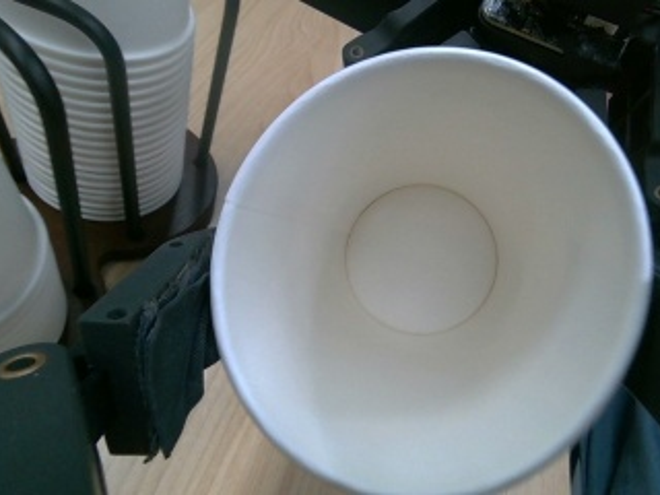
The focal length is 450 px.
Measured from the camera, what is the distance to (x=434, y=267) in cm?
12.0

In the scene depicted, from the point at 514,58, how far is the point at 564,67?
0.02 m

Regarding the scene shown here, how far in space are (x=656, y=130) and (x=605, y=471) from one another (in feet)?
0.75

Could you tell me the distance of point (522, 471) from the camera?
0.07m

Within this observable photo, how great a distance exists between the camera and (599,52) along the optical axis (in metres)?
0.14

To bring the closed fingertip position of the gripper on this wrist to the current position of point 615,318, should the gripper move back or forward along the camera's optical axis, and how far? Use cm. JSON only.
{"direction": "back", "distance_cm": 4.7}

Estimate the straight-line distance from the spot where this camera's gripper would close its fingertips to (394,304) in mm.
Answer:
13

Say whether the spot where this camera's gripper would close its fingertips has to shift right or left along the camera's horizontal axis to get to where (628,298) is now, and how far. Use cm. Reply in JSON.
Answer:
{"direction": "right", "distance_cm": 2.9}

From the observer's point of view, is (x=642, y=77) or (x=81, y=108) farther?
(x=81, y=108)

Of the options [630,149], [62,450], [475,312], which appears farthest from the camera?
[630,149]

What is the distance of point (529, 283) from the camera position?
92 mm

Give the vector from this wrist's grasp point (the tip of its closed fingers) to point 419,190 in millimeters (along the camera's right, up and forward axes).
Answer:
(7, 22, 2)

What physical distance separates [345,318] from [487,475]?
47mm

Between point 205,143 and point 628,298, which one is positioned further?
point 205,143

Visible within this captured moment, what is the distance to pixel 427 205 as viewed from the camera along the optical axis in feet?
0.38

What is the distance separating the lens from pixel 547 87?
69 millimetres

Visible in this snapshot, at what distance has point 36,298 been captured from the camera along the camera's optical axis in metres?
0.16

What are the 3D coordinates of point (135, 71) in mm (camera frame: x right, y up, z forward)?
(-73, 66, 171)

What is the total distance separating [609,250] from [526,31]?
0.11m

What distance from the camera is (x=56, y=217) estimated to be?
228mm

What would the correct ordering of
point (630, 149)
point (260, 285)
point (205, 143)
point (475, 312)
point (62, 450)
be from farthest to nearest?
point (205, 143) → point (630, 149) → point (475, 312) → point (260, 285) → point (62, 450)

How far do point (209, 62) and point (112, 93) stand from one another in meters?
0.21

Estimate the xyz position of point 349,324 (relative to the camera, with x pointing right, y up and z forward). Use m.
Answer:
(0.005, -0.019, 0.110)

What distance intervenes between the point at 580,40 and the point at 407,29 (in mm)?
58

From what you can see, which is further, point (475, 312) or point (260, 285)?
point (475, 312)

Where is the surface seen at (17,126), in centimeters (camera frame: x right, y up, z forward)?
(-13.4, 5.2, 20.0)

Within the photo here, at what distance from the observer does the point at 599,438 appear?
0.28 m
